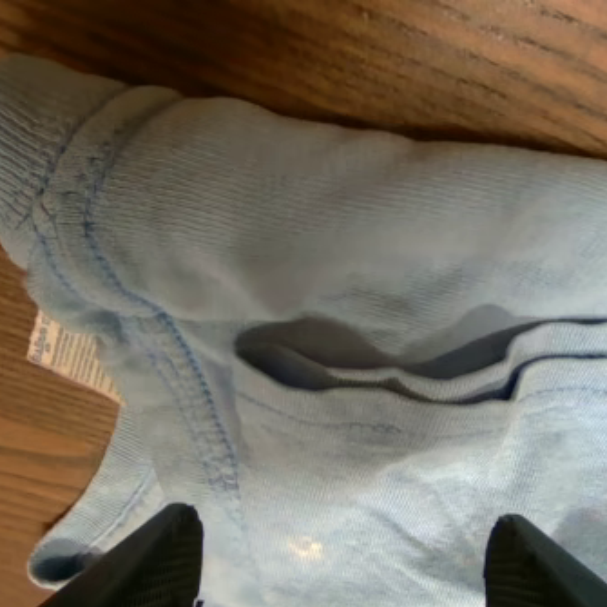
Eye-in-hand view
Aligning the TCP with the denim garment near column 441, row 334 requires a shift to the right.
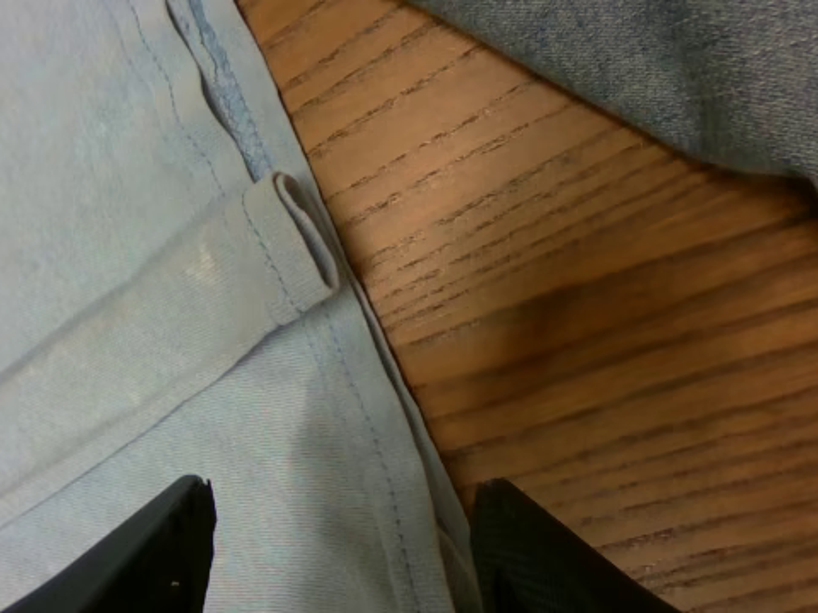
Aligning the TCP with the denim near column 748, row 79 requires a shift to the right.
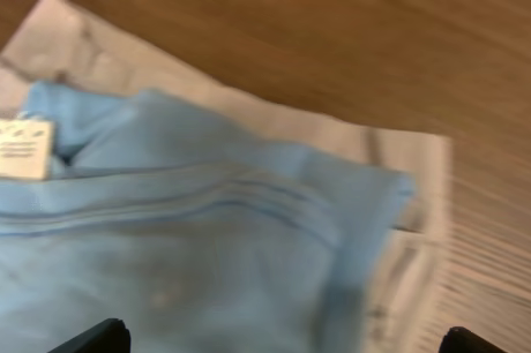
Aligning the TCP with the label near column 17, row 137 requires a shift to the left.
